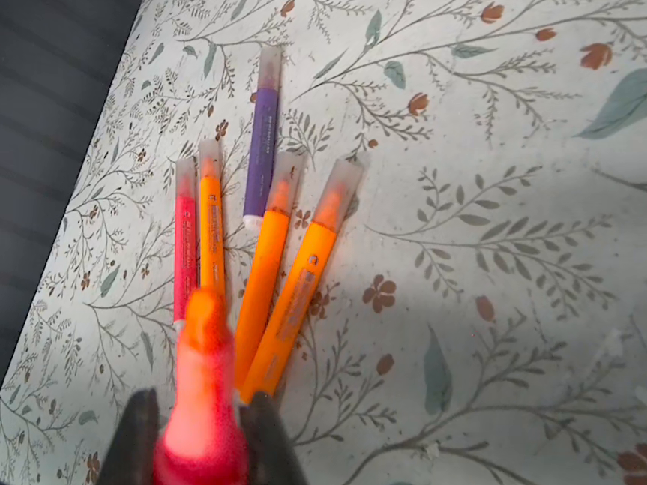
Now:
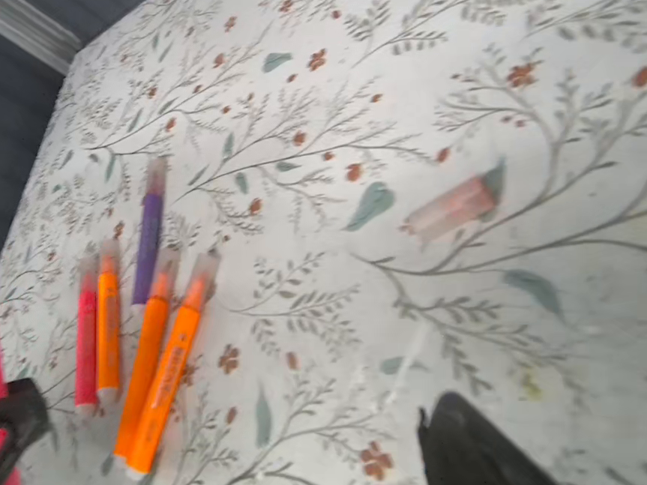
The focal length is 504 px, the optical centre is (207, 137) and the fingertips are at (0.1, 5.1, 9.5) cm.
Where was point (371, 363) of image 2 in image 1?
[637, 330]
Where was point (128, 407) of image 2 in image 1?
[240, 332]
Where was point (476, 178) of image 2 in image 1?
out of view
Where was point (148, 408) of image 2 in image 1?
[267, 337]
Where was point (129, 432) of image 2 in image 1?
[242, 361]
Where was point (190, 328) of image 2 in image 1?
[323, 250]
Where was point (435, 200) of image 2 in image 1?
out of view
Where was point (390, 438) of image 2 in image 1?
out of view
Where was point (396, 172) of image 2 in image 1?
out of view
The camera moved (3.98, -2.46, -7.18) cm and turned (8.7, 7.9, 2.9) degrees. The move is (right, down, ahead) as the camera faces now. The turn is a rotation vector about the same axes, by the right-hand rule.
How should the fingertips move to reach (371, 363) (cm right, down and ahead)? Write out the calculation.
In image 1: (637, 330)
Lens distortion: small
With the camera's turn undone = (637, 330) rotated by (-8.7, -7.9, -2.9) degrees = (562, 378)
Parallax in x = 562 - 371 = 191 px
Pixels from centre = 562 - 207 = 355 px
Depth = (focal length · move right - pixels from centre · move ahead) / parallax = (504 · 3.98 - 355 · (-7.18)) / 191 = (2005.92 - (-2548.9)) / 191 = 4554.82 / 191 = 23.8 cm
Right of the camera ≈ 7.8 cm
Down from the camera ≈ 10.0 cm
From the fingertips = (right, down, depth) - fingertips = (7.8, 10.0, 23.8) - (0.1, 5.1, 9.5) = (7.7, 4.9, 14.3) cm
Between the fingers? no
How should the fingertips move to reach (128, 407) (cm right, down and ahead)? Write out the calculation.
In image 1: (240, 332)
Lens distortion: small
With the camera's turn undone = (240, 332) rotated by (-8.7, -7.9, -2.9) degrees = (183, 426)
Parallax in x = 183 - 128 = 55 px
Pixels from centre = 183 - 207 = -24 px
Depth = (focal length · move right - pixels from centre · move ahead) / parallax = (504 · 3.98 - (-24) · (-7.18)) / 55 = (2005.92 - 172.32) / 55 = 1833.6 / 55 = 33.3 cm
Right of the camera ≈ -5.2 cm
Down from the camera ≈ 16.7 cm
From the fingertips = (right, down, depth) - fingertips = (-5.2, 16.7, 33.3) - (0.1, 5.1, 9.5) = (-5.3, 11.6, 23.8) cm
Between the fingers? no
